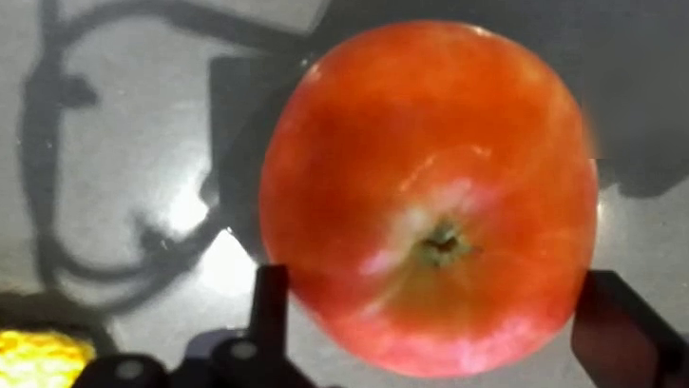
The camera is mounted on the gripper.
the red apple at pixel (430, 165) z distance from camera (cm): 13.8
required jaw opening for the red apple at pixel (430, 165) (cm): 7.4
